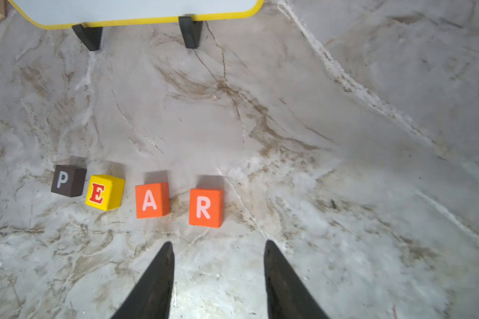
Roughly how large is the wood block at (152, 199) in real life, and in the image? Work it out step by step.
Actual size ≈ 3.2 cm
Edge pixels: (135, 201), (169, 199)
Apparent size = √((169 - 135)² + (201 - 199)²) = 34 px
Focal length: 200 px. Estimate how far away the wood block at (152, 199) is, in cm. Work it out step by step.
Depth = focal length × actual size / apparent size = 200 × 3.2 / 34 = 18.8 cm
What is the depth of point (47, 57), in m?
0.28
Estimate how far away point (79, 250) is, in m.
0.23
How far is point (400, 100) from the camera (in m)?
0.17
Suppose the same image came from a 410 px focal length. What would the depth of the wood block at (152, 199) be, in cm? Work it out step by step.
Depth = focal length × actual size / apparent size = 410 × 3.2 / 34 = 38.6 cm
